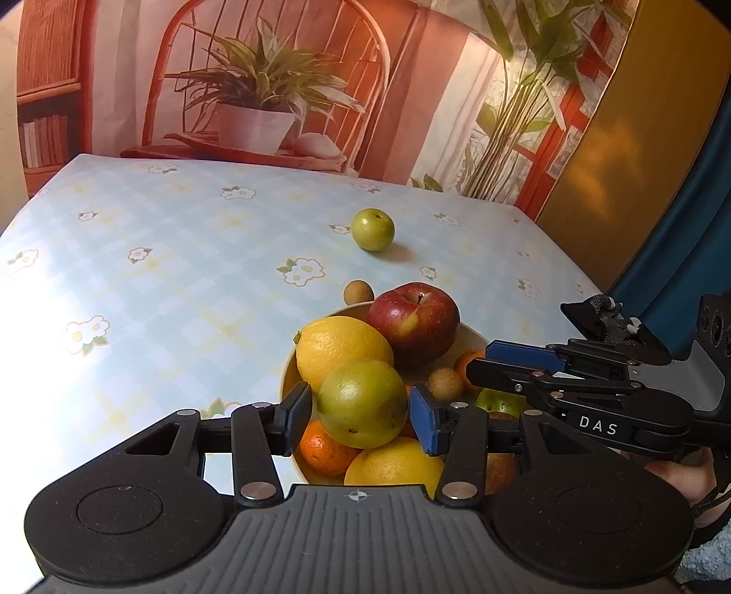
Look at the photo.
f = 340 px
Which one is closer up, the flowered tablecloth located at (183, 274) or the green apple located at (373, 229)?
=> The flowered tablecloth, it seems.
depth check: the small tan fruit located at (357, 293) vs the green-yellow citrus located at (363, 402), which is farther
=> The small tan fruit is further.
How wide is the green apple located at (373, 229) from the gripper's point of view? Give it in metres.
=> It measures about 0.049 metres.
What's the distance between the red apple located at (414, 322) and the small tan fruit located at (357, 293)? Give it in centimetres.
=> Approximately 7.8 centimetres.
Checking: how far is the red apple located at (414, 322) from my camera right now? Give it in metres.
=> I'd say 0.228 metres.
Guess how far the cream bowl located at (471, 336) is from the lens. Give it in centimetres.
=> Around 28.5 centimetres.
